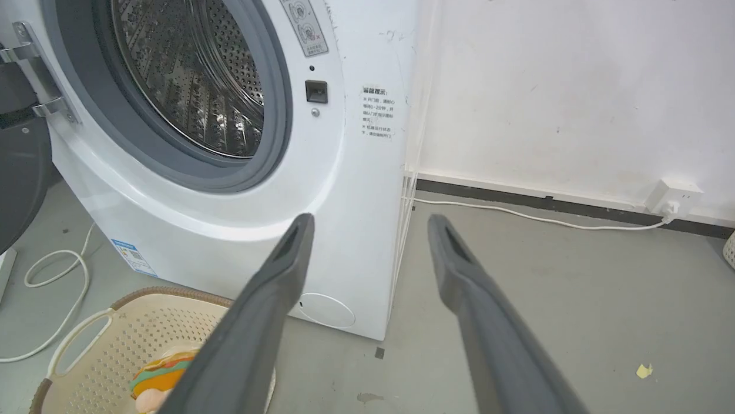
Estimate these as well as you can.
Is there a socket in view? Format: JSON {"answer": true}
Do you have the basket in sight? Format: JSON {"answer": true}
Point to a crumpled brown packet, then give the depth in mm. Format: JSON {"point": null, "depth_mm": null}
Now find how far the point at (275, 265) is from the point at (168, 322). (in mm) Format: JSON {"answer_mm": 600}
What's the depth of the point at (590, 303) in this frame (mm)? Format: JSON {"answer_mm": 643}
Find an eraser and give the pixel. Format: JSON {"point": null}
